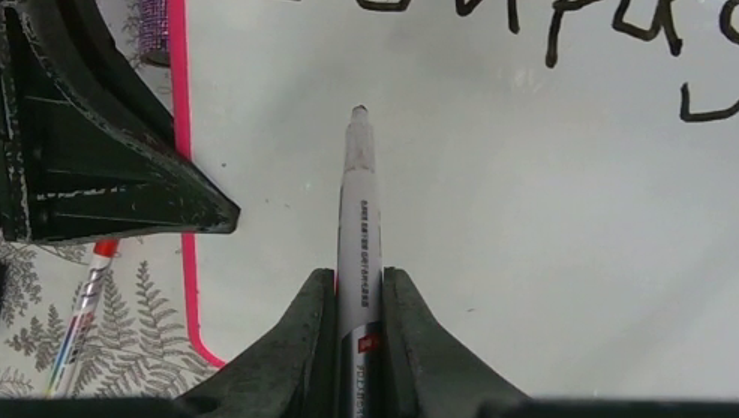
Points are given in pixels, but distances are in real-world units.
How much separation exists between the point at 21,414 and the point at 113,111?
21.4 cm

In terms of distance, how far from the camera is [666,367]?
0.951 feet

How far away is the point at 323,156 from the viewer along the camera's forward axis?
9.67 inches

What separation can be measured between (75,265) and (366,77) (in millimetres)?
235

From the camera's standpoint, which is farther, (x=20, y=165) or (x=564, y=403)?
(x=20, y=165)

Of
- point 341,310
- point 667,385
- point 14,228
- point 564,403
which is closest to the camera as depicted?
point 564,403

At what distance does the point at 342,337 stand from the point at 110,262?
11.14 inches

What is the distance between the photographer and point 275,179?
0.256m

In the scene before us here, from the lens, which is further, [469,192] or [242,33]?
[469,192]

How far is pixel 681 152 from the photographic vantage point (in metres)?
0.221

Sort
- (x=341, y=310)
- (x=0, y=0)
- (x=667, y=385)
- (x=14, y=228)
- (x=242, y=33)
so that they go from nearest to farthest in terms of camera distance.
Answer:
(x=341, y=310), (x=0, y=0), (x=242, y=33), (x=14, y=228), (x=667, y=385)

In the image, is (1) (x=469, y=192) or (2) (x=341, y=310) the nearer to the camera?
(2) (x=341, y=310)

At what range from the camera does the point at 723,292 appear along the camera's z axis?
259 millimetres

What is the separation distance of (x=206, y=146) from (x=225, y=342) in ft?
0.394

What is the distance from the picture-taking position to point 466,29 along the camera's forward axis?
8.10 inches

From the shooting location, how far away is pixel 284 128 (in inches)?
9.47

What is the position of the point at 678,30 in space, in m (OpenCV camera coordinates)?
(0.093, -0.054, 0.196)

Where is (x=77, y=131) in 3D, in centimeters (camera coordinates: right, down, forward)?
(-10.4, -2.8, 22.9)

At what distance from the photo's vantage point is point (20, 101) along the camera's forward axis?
0.687 ft

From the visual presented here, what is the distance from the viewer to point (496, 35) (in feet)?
0.675

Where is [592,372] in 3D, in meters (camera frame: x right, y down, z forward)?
(0.103, 0.075, 0.299)

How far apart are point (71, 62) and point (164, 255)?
0.175m

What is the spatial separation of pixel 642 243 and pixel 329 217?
0.122m
